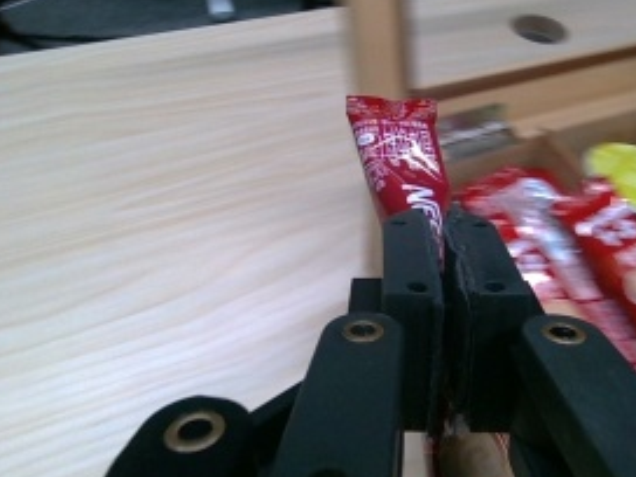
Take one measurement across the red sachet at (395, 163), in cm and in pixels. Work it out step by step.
Physical size ≈ 1.8 cm
Opposite edges: (366, 169), (440, 156)
Apparent size = √((440 − 366)² + (169 − 156)²) = 75 px
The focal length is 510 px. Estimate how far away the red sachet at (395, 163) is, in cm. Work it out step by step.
Depth = focal length × physical size / apparent size = 510 × 1.8 / 75 = 12.2 cm
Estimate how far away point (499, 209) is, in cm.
20.1
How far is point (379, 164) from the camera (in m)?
0.116
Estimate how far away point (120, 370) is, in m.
0.219
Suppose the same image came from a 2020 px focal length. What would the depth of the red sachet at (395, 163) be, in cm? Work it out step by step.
Depth = focal length × physical size / apparent size = 2020 × 1.8 / 75 = 48.5 cm
